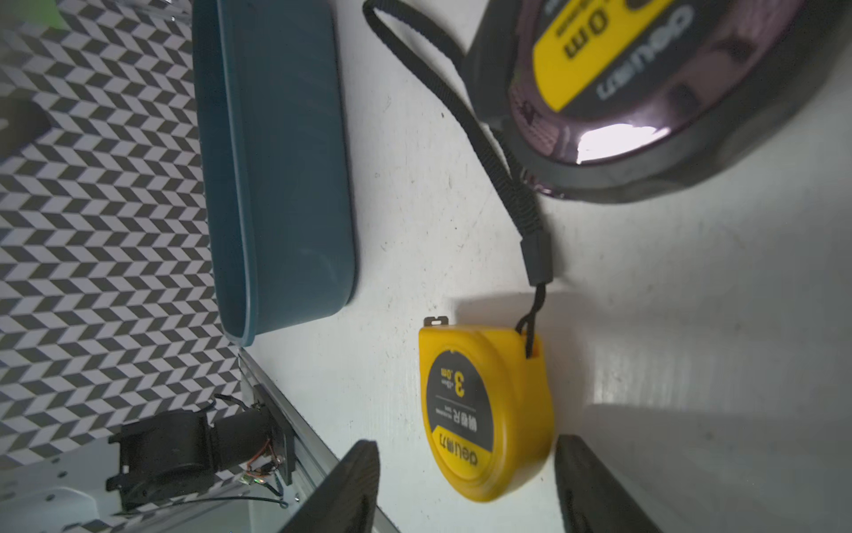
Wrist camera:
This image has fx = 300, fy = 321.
### Looking at the image, how far left or right of the fingertips is the strap at (516, 195) (centimeters)?
right: 2.3

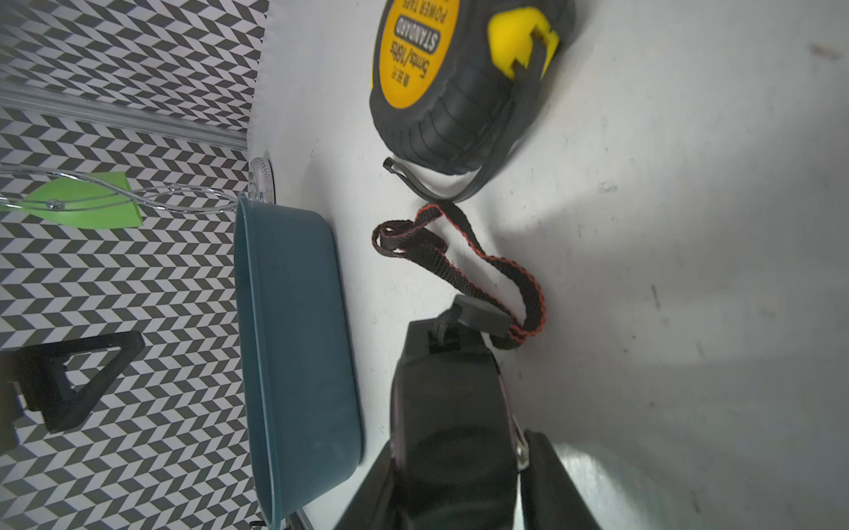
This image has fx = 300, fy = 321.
### Looking at the image, how far left or right of the fingertips is the dark teal storage box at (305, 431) (centimeters)?
left: 9.2

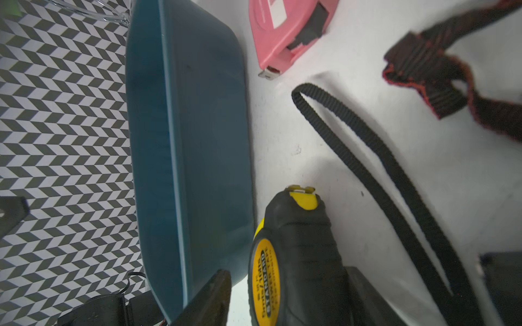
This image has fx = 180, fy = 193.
### Looking at the image, how far left or right of the fingertips is the strap at (459, 309) (centimeters)?
right: 7.2

